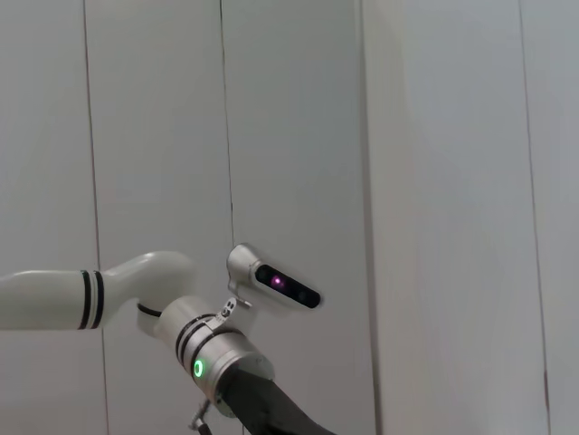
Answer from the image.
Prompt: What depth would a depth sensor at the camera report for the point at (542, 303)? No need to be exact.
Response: 65 cm

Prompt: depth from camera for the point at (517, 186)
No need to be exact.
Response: 68 cm

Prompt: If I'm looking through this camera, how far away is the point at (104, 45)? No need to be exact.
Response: 124 cm

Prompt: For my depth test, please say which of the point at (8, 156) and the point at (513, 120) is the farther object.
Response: the point at (8, 156)

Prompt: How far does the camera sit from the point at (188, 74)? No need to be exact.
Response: 127 cm

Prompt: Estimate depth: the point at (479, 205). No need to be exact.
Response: 77 cm

